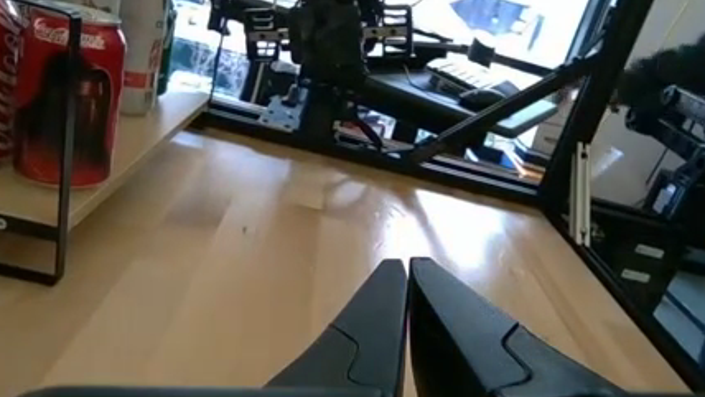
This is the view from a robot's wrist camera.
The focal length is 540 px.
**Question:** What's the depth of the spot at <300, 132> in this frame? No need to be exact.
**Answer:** 75 cm

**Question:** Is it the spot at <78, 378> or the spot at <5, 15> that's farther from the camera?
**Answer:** the spot at <5, 15>

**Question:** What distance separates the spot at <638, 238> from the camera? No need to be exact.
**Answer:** 80 cm

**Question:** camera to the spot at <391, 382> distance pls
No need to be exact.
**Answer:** 6 cm

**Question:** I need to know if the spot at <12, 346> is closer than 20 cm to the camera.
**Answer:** nope

